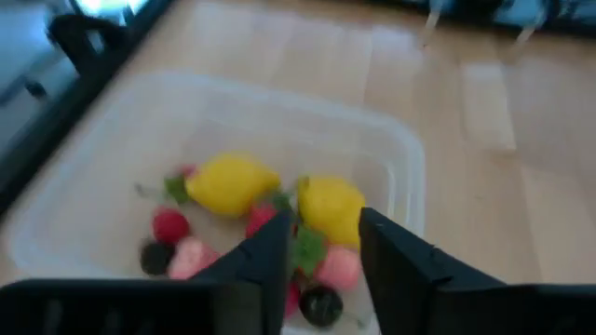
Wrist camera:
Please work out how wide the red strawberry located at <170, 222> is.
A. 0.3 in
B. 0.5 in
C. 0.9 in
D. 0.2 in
C. 0.9 in
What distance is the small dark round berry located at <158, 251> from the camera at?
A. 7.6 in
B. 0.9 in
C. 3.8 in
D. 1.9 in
A. 7.6 in
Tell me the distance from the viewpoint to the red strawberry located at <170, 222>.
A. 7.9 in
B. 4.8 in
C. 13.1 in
A. 7.9 in
